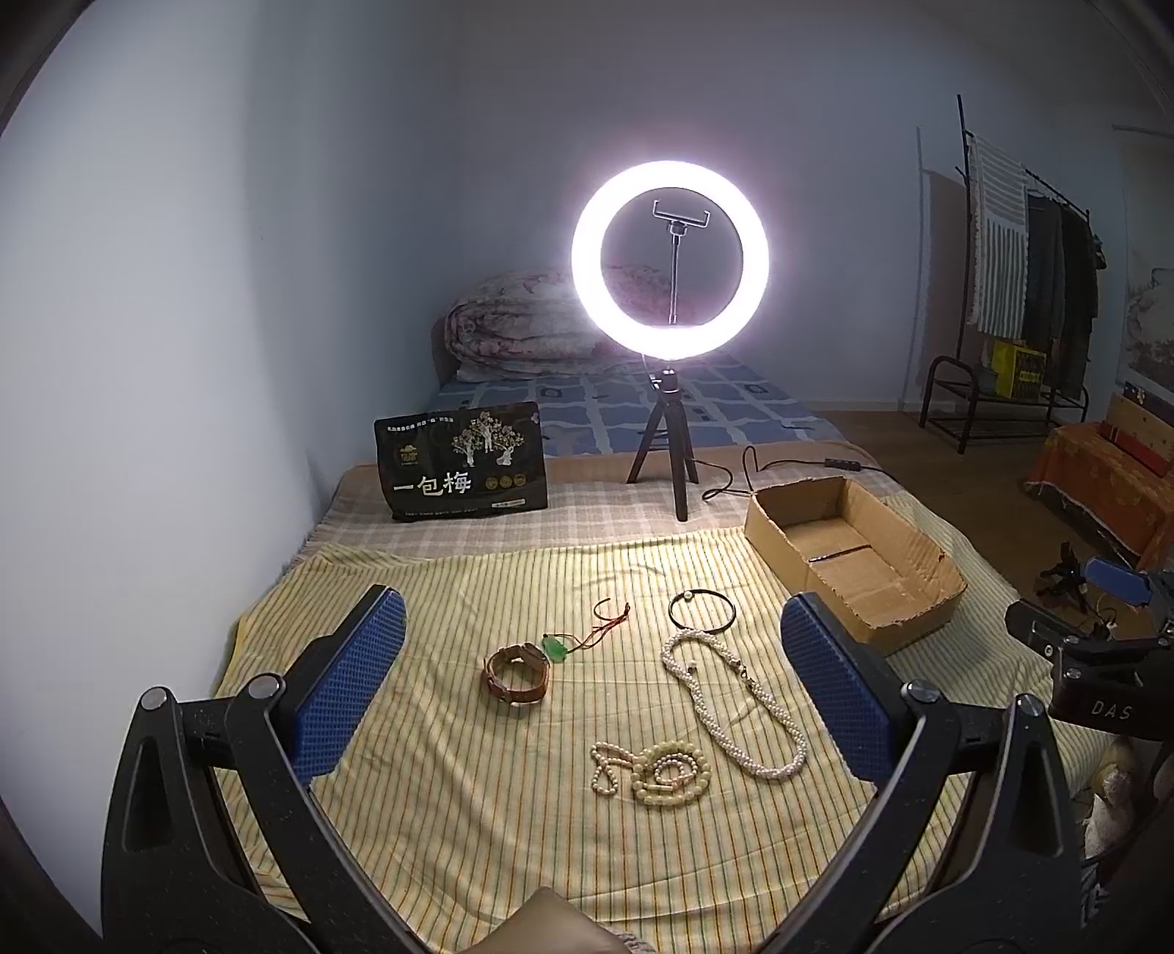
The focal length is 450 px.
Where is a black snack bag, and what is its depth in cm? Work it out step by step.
Position in the image: (461, 463)
Opposite edges: (455, 409), (466, 517)
Span in the image = √((466 − 455)² + (517 − 409)²) = 109 px
Real span ≈ 15.2 cm
Depth = focal length × real span / span in the image = 450 × 15.2 / 109 = 62.8 cm
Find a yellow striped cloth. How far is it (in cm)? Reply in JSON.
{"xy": [456, 588], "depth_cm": 48.3}
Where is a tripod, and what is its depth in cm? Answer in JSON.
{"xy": [671, 414], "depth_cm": 61.2}
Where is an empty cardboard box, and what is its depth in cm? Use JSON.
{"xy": [852, 558], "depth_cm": 48.9}
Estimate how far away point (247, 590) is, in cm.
40.8
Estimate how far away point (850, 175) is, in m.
1.48
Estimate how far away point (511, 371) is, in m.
1.32
